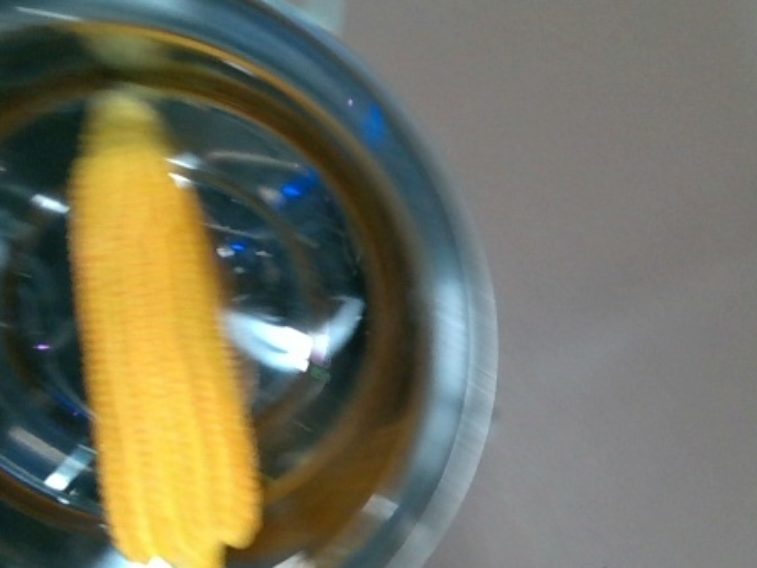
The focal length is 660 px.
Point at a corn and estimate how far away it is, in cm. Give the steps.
Position in the image: (174, 433)
Endpoints: (84, 378), (233, 357)
Apparent size = sqrt((233 - 84)**2 + (378 - 357)**2) = 150 px
Actual size ~ 5.6 cm
Distance = focal length * actual size / apparent size = 660 * 5.6 / 150 = 24.6 cm
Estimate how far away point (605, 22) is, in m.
0.351
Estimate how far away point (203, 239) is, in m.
0.266
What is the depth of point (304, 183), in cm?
31.4
